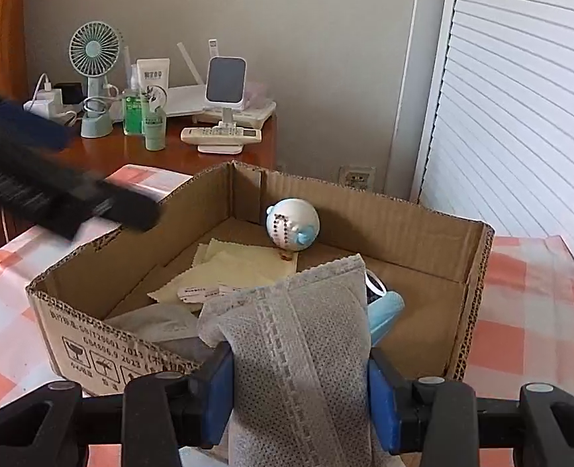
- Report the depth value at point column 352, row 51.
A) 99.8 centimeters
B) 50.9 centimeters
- A)
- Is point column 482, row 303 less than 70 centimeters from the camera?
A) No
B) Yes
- B)
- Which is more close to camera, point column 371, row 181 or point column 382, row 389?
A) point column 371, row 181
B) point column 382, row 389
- B)
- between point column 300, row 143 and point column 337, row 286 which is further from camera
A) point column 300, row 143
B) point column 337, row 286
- A)
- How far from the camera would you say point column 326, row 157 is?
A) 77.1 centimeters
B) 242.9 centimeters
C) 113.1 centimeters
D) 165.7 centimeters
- C)
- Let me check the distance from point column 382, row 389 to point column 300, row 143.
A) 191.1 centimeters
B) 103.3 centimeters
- B)
